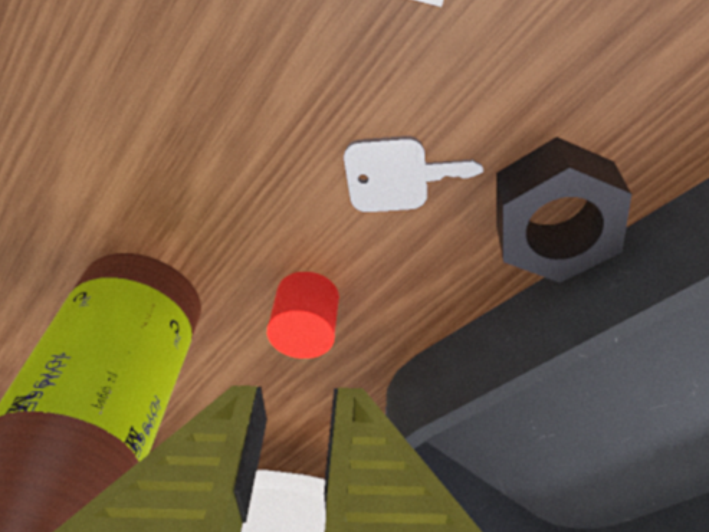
Is the surface at <581, 181> more distant from the camera than 0.42 m? Return JSON.
=> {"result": false}
The bottle at <68, 419> closer than the cylinder at <304, 315>? Return JSON.
=> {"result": true}
At what distance from the camera does the surface at <570, 463> appear (meters)? Return JSON.
=> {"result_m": 0.296}
Distance of the nut at <573, 235> from camera < 0.4 m? Return JSON.
=> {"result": true}
